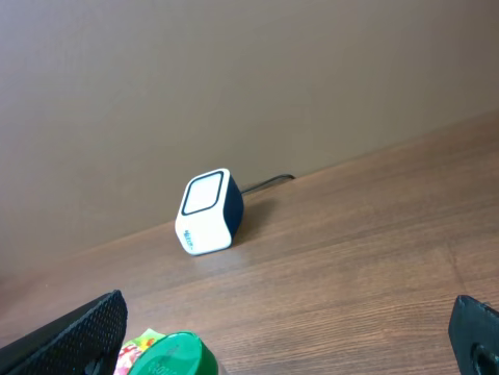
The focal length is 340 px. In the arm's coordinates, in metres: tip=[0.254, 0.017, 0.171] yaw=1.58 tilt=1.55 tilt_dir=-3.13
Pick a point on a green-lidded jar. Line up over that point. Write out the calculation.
Green-lidded jar: pixel (179, 355)
Where the gripper would land: below the image
Offset right in the image ≈ -0.124 m
Offset up in the image ≈ 0.091 m
Image right, in the arm's axes = (cos(yaw), sin(yaw)) = (cos(1.58), sin(1.58)) = (-0.009, 1.000)
Image up, in the arm's axes = (-sin(yaw), cos(yaw)) = (-1.000, -0.009)
Move = offset right × image right + offset up × image up = -0.124 × (-0.009, 1.000) + 0.091 × (-1.000, -0.009) = (-0.090, -0.125) m
New position = tip + move = (0.254, 0.017) + (-0.090, -0.125) = (0.164, -0.108) m
Length of the move = √((-0.090)² + (-0.125)²) = 0.154 m
Lined up to begin with (within 0.02 m)? 0.154 ≥ 0.02, so no
